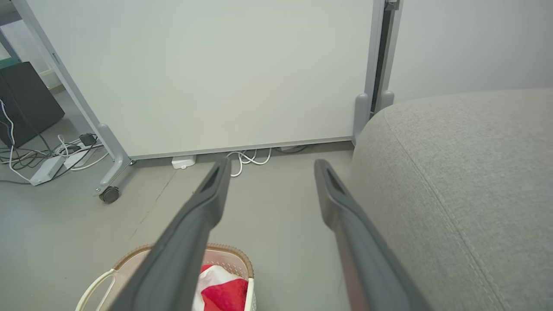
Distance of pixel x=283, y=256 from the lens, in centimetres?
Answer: 54.0 cm
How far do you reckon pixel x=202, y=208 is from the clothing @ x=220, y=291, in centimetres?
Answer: 37.9 cm
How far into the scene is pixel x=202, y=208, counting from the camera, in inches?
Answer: 3.0 in
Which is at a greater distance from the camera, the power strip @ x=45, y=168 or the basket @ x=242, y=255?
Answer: the power strip
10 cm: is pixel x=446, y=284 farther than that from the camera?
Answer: yes
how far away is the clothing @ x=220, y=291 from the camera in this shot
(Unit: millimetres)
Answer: 373 mm
